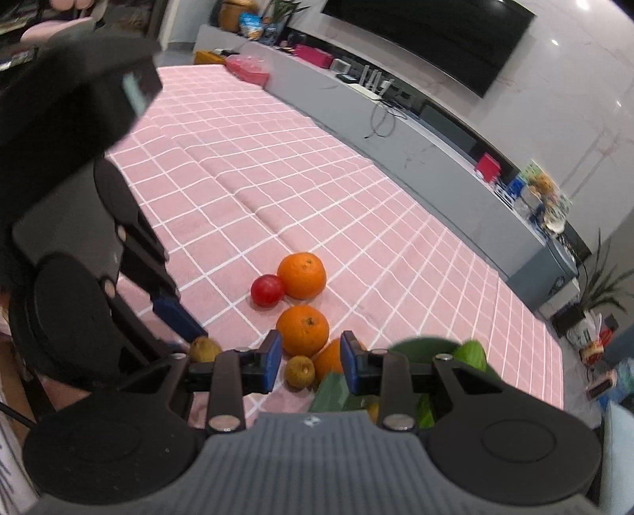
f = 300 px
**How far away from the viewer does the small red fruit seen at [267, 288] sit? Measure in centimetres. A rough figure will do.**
Measured from the camera, the small red fruit seen at [267, 288] is 25 centimetres away.

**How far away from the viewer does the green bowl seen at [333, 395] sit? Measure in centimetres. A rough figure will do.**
Measured from the camera, the green bowl seen at [333, 395] is 15 centimetres away.

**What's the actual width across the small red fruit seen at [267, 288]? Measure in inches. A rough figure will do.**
The true width of the small red fruit seen at [267, 288] is 1 inch.

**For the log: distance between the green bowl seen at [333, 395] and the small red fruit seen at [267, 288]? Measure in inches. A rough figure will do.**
Measured point to point, the green bowl seen at [333, 395] and the small red fruit seen at [267, 288] are 5 inches apart.

